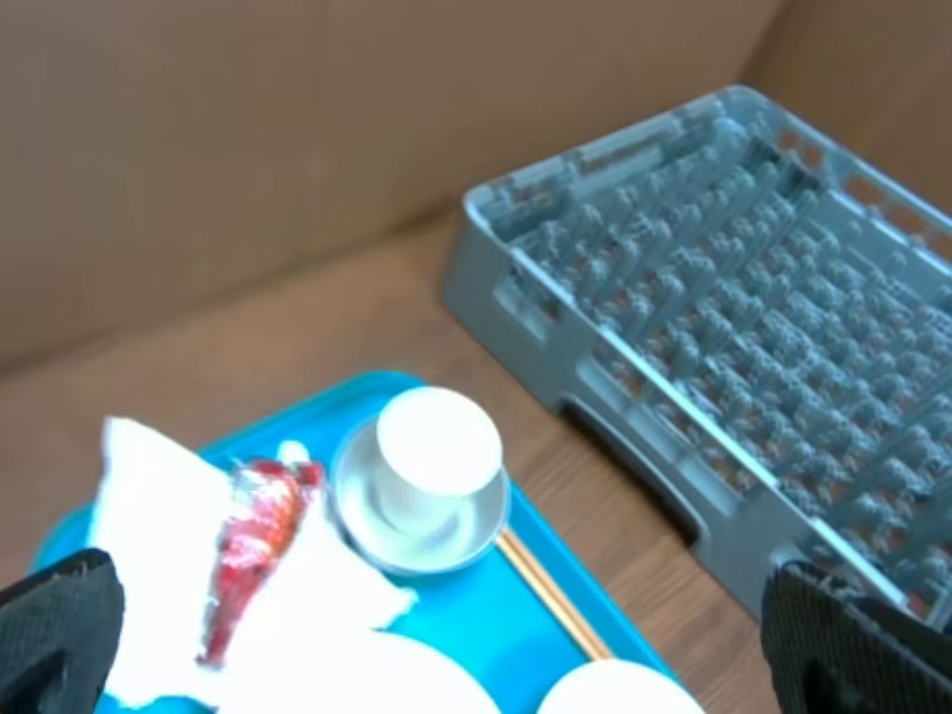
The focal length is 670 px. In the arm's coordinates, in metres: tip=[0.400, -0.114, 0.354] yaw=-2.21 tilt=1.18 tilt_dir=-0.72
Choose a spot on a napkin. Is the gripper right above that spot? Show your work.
Napkin: at (325, 597)
Spot straight below the gripper: below the picture
Error right in the picture ≈ -0.010 m
Error up in the picture ≈ 0.123 m
Picture right, in the arm's axes = (cos(yaw), sin(yaw)) = (cos(-2.21), sin(-2.21)) = (-0.597, -0.803)
Picture up, in the arm's axes = (-sin(yaw), cos(yaw)) = (0.803, -0.597)
Move = error right × picture right + error up × picture up = -0.010 × (-0.597, -0.803) + 0.123 × (0.803, -0.597) = (0.105, -0.065) m
New position = tip + move = (0.400, -0.114) + (0.105, -0.065) = (0.505, -0.179) m
Distance to move = √(0.105² + (-0.065)²) = 0.123 m
Lined up (within 0.02 m)? 0.123 ≥ 0.02, so no
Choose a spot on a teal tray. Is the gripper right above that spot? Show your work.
Teal tray: at (481, 617)
Spot straight below the gripper: below the picture
Error right in the picture ≈ 0.094 m
Error up in the picture ≈ 0.121 m
Picture right, in the arm's axes = (cos(yaw), sin(yaw)) = (cos(-2.21), sin(-2.21)) = (-0.597, -0.803)
Picture up, in the arm's axes = (-sin(yaw), cos(yaw)) = (0.803, -0.597)
Move = error right × picture right + error up × picture up = 0.094 × (-0.597, -0.803) + 0.121 × (0.803, -0.597) = (0.041, -0.148) m
New position = tip + move = (0.400, -0.114) + (0.041, -0.148) = (0.441, -0.262) m
Distance to move = √(0.041² + (-0.148)²) = 0.154 m
Lined up (within 0.02 m)? 0.154 ≥ 0.02, so no
